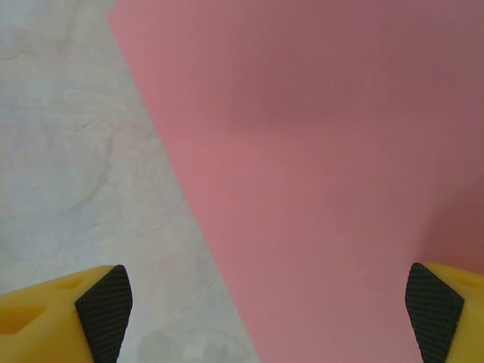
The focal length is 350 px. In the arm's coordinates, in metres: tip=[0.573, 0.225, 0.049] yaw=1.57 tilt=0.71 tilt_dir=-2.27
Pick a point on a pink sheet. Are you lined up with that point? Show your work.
Pink sheet: pixel (347, 90)
Spot straight below the gripper: (312, 254)
Offset right in the picture ≈ 0.013 m
Offset up in the picture ≈ 0.052 m
Picture right, in the arm's axes = (cos(yaw), sin(yaw)) = (cos(1.57), sin(1.57)) = (0.001, 1.000)
Picture up, in the arm's axes = (-sin(yaw), cos(yaw)) = (-1.000, 0.001)
Move = offset right · picture right + offset up · picture up = 0.013 · (0.001, 1.000) + 0.052 · (-1.000, 0.001) = (-0.052, 0.013) m
Target = tip + move = (0.573, 0.225) + (-0.052, 0.013) = (0.521, 0.238) m
Distance to move = √((-0.052)² + 0.013²) = 0.054 m
Lined up (within 0.02 m)? 0.054 ≥ 0.02, so no
